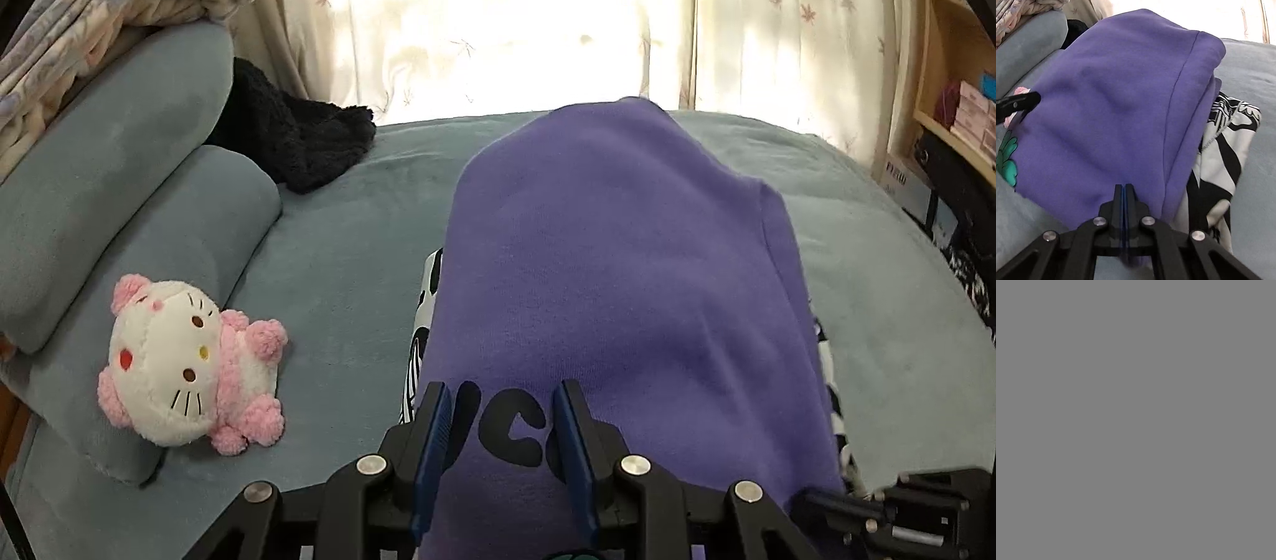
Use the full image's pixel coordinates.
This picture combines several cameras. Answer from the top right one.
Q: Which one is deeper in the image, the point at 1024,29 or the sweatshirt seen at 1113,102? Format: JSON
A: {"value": "point at 1024,29"}
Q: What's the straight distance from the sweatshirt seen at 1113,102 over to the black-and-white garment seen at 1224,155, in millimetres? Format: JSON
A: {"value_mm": 115}
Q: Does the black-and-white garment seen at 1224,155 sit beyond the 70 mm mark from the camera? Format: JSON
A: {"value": true}
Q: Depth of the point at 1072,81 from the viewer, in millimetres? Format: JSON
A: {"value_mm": 141}
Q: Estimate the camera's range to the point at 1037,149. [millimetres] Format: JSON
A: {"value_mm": 120}
